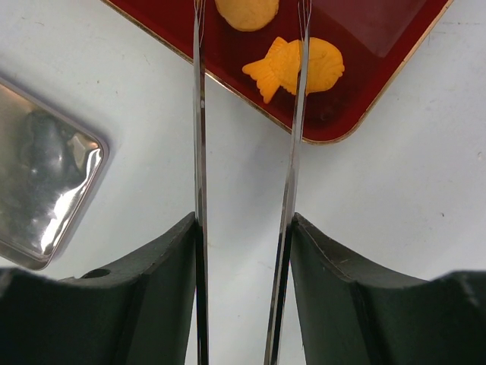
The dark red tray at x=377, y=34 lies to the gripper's right.
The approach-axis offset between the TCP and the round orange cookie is 12 cm.
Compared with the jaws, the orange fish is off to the right.
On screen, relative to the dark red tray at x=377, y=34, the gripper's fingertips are lower.
